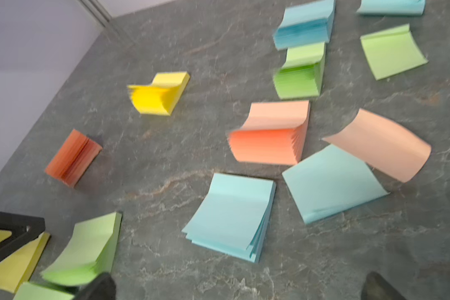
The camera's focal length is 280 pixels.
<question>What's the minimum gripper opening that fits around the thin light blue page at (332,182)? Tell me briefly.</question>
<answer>It's about 7.6 cm across.</answer>
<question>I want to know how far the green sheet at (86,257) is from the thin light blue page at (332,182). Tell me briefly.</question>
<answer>They're about 30.2 cm apart.</answer>
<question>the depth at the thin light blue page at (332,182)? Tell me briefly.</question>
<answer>Close to 27.5 cm.</answer>
